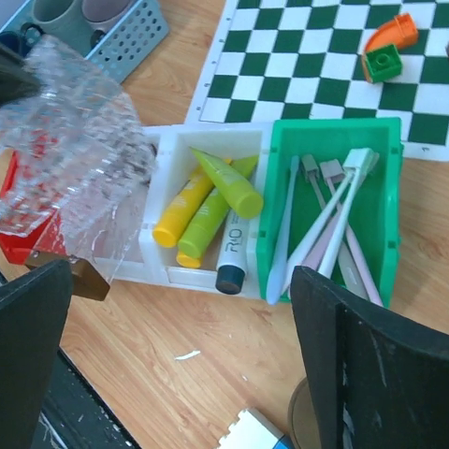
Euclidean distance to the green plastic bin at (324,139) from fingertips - 31.7 centimeters
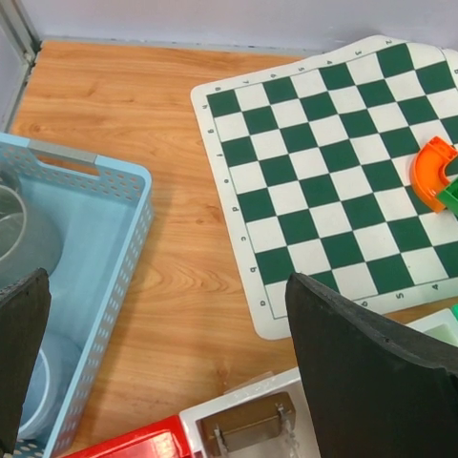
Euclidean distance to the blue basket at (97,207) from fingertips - 35.5 centimeters
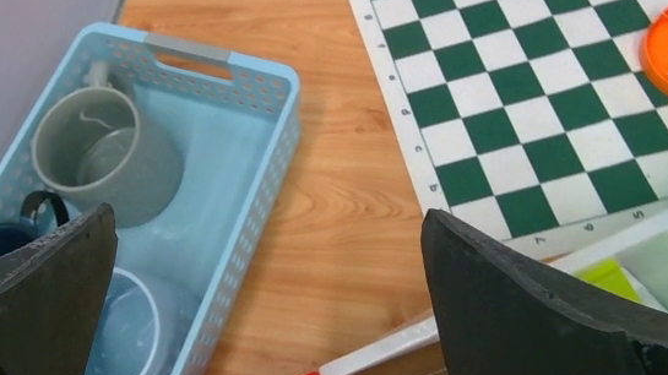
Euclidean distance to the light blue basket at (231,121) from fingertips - 34.8 centimeters
